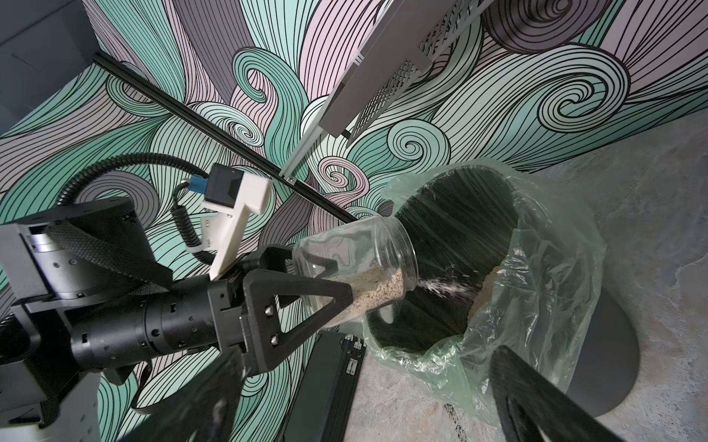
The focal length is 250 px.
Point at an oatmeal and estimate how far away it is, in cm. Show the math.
Position in the image: (377, 286)
Edge pixels: (357, 273), (366, 311)
Apparent size = sqrt((366 - 357)**2 + (311 - 273)**2) = 39 px
True size ~ 3.6 cm
Depth = focal length * true size / apparent size = 250 * 3.6 / 39 = 23.1 cm
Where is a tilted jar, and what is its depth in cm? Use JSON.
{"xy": [356, 248], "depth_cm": 23.3}
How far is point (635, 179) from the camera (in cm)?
35.0
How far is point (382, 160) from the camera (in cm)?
66.7
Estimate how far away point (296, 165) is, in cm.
73.9
